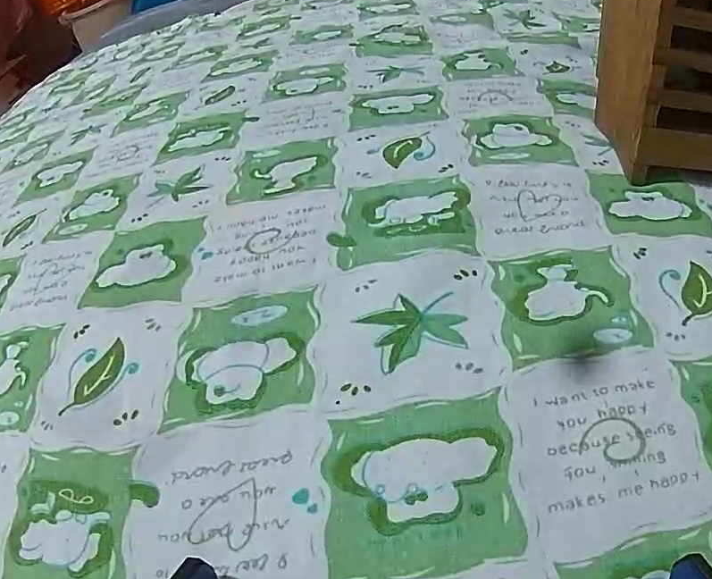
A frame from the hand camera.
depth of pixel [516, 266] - 6.5 inches
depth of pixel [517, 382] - 5.3 inches
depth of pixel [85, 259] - 8.0 inches
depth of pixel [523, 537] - 4.1 inches
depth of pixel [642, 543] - 3.9 inches
